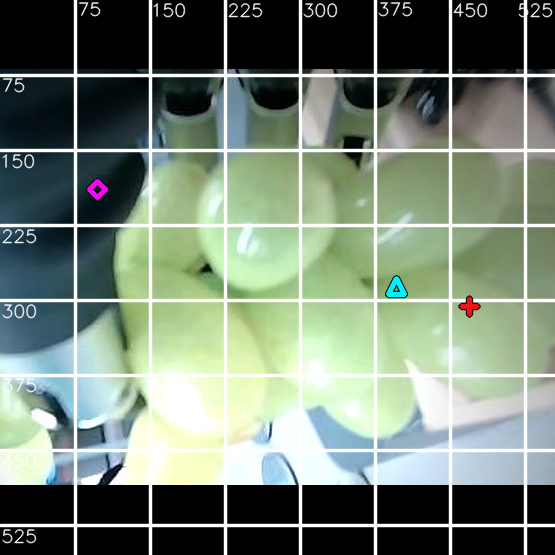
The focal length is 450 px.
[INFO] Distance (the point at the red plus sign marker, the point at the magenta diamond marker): 7.3 centimetres.
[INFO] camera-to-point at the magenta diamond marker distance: 5.4 centimetres.
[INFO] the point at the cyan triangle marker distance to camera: 9.9 centimetres.
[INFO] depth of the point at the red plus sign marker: 9.5 centimetres.
